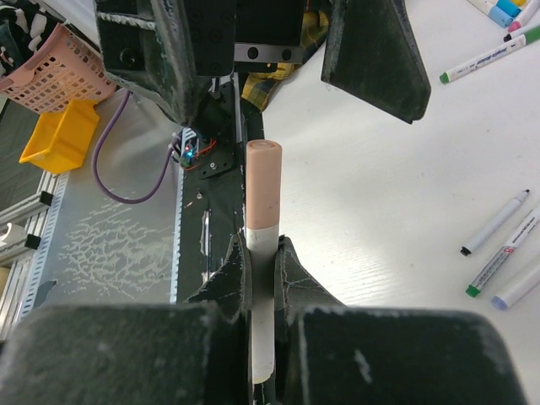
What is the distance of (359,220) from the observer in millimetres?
383

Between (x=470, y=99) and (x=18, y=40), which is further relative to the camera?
(x=18, y=40)

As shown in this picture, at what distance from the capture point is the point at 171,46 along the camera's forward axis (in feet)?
0.293

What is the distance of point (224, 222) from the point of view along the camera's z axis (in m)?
0.473

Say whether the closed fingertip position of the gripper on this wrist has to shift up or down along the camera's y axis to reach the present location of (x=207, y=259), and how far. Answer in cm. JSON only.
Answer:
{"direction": "down", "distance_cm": 6.0}

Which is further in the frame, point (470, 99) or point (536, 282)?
point (470, 99)

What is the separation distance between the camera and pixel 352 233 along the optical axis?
380 mm

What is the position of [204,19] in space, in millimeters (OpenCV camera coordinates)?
(-29, -83, 147)

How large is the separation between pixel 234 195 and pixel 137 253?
0.192m

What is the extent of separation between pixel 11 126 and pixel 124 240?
4.268 metres

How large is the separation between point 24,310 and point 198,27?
69.4 cm

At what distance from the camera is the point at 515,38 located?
0.373 m

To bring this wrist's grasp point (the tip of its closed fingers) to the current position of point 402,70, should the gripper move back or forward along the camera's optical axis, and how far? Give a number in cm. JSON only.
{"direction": "back", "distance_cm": 2.3}

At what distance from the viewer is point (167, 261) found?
492 mm

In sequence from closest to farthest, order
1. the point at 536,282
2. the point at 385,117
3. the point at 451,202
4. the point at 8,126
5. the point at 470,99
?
1. the point at 536,282
2. the point at 451,202
3. the point at 470,99
4. the point at 385,117
5. the point at 8,126

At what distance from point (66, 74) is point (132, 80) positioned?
78.6 cm

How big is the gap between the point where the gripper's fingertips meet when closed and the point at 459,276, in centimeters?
24.8

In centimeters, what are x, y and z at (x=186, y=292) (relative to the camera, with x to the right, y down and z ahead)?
(-11.3, 12.1, 44.9)

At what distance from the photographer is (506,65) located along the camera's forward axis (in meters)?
0.377

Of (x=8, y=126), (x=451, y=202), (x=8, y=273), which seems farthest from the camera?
(x=8, y=126)

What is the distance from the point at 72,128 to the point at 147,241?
0.385 meters

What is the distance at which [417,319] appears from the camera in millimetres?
34

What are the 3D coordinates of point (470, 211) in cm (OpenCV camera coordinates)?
(20.2, 0.8, 33.0)

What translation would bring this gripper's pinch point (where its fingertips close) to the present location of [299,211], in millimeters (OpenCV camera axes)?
(40, -7, 278)

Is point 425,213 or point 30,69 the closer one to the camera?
point 425,213

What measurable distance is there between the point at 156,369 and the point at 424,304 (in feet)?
1.099

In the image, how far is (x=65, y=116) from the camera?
713mm
